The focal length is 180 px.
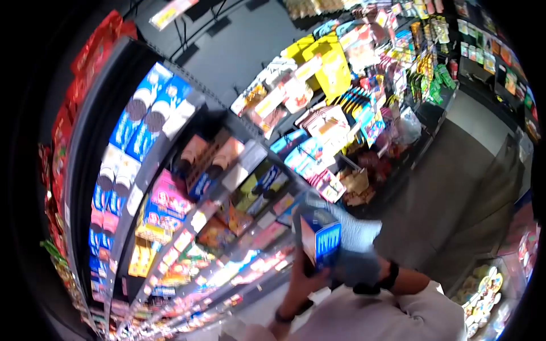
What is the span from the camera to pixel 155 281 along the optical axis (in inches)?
22.34

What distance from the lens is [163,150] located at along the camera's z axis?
12.75 inches

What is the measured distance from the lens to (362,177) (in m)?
1.214

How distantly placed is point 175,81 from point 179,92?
1.10 inches

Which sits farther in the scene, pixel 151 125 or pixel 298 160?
pixel 298 160

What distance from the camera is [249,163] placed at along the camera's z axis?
1.522 ft

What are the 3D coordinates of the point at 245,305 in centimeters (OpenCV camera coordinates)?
(-38.8, 142.1, 164.3)

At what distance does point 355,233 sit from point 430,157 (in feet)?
4.924

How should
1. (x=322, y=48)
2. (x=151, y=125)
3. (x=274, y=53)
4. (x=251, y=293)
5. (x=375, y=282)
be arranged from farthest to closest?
(x=251, y=293)
(x=274, y=53)
(x=322, y=48)
(x=151, y=125)
(x=375, y=282)

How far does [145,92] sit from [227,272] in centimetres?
92.5

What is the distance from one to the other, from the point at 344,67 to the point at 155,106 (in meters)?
0.697

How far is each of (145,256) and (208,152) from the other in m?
0.596

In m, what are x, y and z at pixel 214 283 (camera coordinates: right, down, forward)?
(-0.385, 0.605, 0.881)

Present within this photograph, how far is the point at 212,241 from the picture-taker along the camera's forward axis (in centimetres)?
64.4

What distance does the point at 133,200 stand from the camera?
0.346 metres

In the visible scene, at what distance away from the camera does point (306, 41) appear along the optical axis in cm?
58.9

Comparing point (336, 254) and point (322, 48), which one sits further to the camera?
point (322, 48)

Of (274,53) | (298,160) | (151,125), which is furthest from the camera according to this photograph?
(298,160)

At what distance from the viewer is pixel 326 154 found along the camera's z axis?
89.0 cm

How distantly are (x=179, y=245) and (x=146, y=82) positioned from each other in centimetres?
52.1

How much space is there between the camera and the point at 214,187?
48.6 centimetres

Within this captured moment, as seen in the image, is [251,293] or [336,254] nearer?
[336,254]

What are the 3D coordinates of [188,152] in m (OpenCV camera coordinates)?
(-0.288, -0.097, 0.499)
